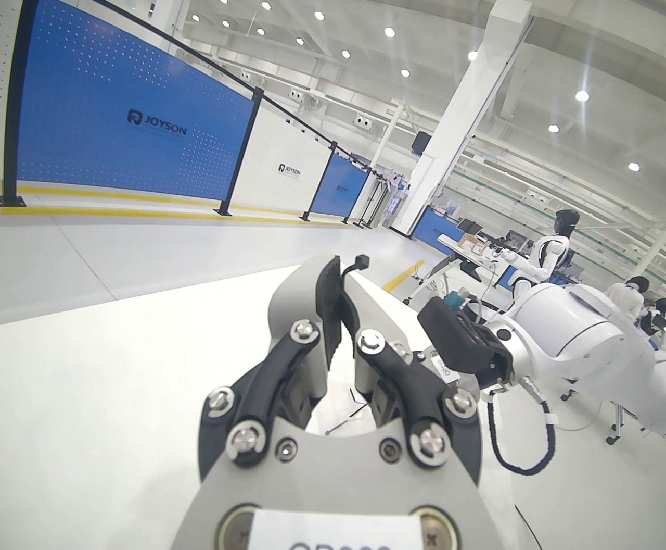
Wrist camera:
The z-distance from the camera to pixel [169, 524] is 17.6 centimetres.
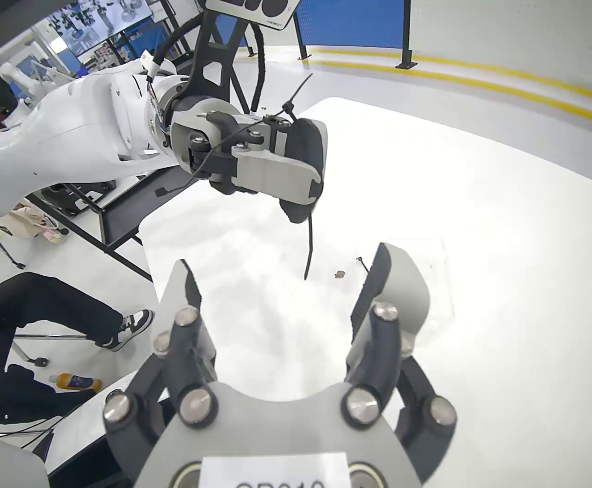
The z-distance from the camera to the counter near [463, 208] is 29.4 centimetres.
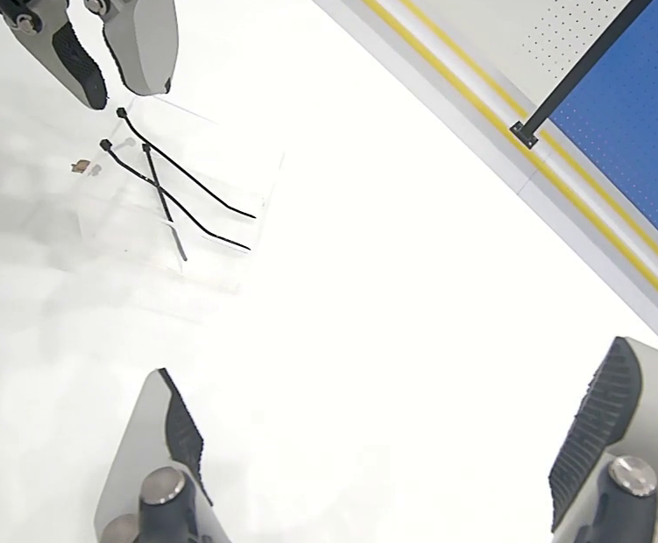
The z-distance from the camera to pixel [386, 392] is 27.6 centimetres.
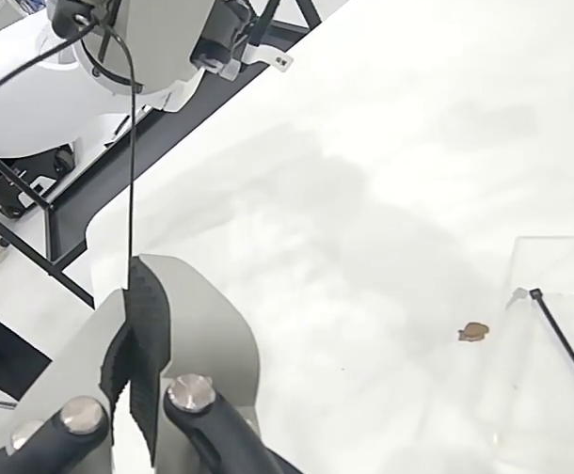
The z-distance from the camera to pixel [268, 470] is 7.0 centimetres.
